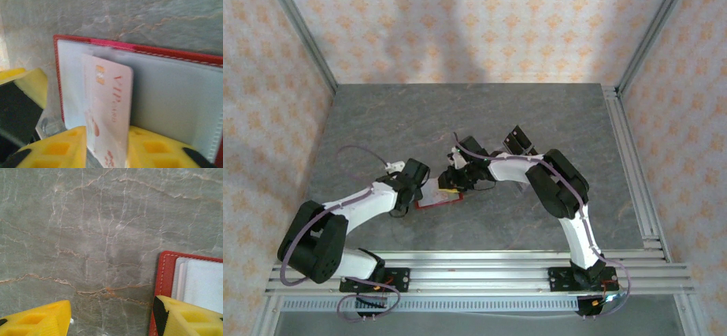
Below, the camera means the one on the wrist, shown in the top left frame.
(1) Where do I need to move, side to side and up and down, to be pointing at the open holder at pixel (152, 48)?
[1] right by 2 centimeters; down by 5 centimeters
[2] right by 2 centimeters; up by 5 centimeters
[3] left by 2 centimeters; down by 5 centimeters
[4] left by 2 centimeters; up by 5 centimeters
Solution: [2]
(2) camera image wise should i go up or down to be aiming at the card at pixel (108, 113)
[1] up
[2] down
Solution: [1]
